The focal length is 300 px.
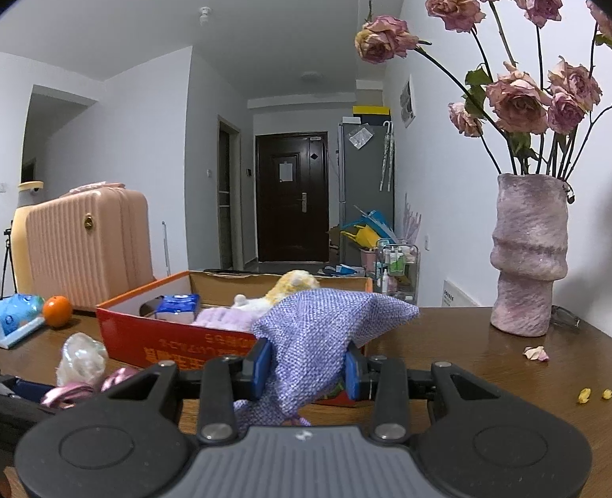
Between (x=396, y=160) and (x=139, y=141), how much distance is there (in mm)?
2637

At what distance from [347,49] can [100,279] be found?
3350mm

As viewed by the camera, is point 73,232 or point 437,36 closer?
point 73,232

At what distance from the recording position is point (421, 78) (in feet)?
5.130

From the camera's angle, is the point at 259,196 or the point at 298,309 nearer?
the point at 298,309

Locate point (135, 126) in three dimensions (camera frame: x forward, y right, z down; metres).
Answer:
(2.608, -1.825, -1.362)

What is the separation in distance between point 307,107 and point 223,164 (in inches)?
69.09

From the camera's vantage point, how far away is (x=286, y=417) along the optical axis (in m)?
0.105

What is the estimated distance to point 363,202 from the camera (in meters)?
2.949

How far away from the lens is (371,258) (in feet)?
8.250

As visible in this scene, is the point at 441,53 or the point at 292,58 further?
the point at 292,58

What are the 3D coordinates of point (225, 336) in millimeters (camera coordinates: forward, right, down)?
(257, -74, 79)

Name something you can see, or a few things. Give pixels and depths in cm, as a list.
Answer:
- purple pouch [324,337]: 12.5 cm

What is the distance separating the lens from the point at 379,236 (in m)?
2.530

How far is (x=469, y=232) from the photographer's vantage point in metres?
1.065

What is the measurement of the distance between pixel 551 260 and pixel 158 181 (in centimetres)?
305.5

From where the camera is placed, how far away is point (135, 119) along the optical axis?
8.518 feet

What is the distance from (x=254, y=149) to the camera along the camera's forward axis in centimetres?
469.7
